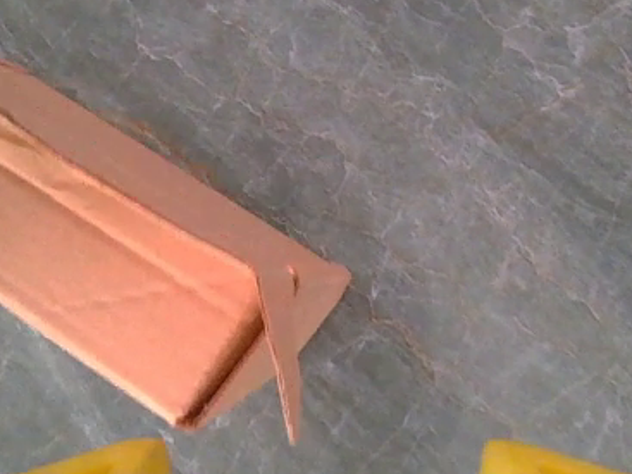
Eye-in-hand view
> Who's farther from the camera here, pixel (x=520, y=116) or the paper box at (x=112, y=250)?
pixel (x=520, y=116)
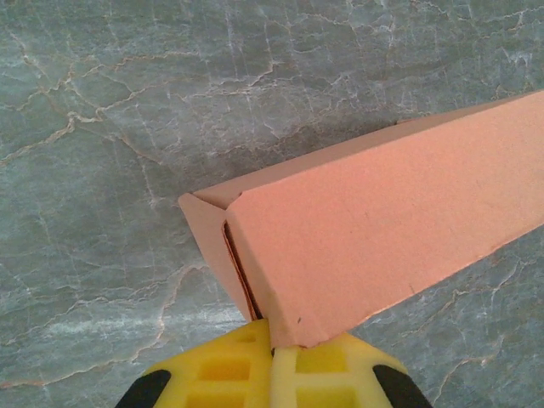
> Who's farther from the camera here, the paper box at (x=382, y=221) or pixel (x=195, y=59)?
pixel (x=195, y=59)
